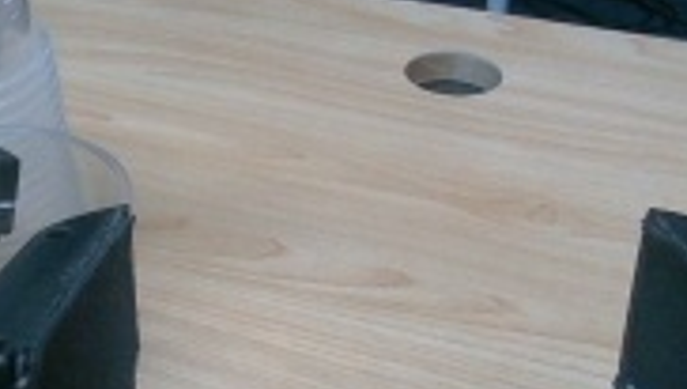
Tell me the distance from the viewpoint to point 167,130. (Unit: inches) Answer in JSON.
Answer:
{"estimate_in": 15.0}
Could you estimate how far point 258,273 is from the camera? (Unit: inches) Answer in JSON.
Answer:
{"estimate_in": 11.7}
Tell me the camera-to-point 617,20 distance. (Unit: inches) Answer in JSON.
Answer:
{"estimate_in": 76.0}
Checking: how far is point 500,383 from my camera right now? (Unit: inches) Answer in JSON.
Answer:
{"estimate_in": 10.1}
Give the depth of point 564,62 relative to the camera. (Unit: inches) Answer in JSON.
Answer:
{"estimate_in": 17.4}
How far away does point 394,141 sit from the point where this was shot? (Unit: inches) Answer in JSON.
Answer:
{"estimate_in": 14.8}
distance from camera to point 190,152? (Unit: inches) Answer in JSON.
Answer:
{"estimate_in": 14.3}
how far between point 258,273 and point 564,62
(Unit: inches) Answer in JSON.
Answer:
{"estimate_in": 9.0}
